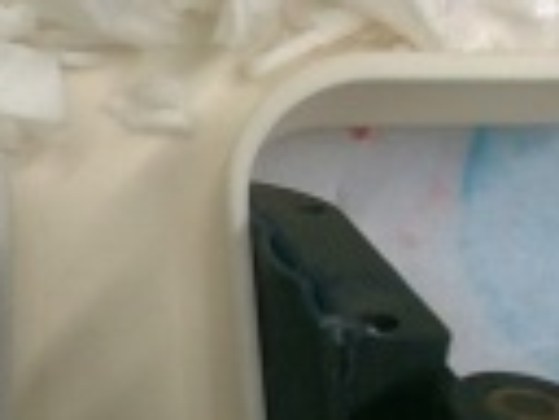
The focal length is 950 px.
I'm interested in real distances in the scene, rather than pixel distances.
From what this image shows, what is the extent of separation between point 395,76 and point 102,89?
0.102 ft

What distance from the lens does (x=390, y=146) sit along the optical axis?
12.9cm

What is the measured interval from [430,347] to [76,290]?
0.132 feet

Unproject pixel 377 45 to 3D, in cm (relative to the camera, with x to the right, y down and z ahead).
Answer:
(1.0, -1.8, 11.3)

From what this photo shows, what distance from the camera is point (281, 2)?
0.366 feet

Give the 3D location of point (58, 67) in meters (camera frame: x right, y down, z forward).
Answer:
(-0.024, -0.016, 0.104)

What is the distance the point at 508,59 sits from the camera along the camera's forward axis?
0.328 ft

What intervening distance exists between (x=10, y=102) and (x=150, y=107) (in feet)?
0.050

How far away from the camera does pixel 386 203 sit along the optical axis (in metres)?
0.127

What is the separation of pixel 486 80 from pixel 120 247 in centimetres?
3.9

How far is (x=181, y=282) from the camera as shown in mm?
101

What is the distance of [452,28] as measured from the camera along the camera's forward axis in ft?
0.373

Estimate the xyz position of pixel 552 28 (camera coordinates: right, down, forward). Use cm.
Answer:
(2.9, -2.0, 11.9)

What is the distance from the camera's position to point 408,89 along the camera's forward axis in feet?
0.327

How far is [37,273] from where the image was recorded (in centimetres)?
9.8

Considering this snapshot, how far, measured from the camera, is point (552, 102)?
4.28 inches
